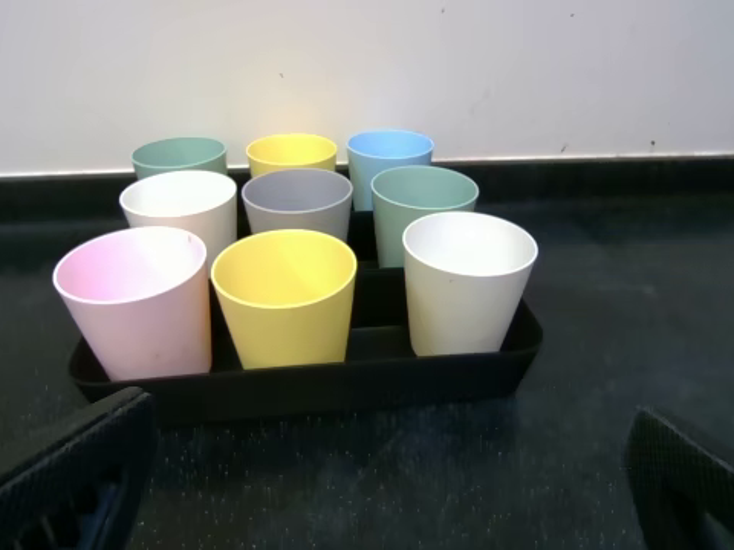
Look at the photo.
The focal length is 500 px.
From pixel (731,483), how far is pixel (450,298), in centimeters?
About 20.4 centimeters, straight-line.
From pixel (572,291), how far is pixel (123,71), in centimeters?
About 43.3 centimeters, straight-line.
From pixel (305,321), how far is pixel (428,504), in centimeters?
About 10.9 centimeters, straight-line.
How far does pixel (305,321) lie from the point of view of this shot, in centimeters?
Depth: 25.0 centimeters.
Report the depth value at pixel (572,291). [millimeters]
Close to 405 millimeters.
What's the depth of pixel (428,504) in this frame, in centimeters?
24.3 centimeters, roughly.
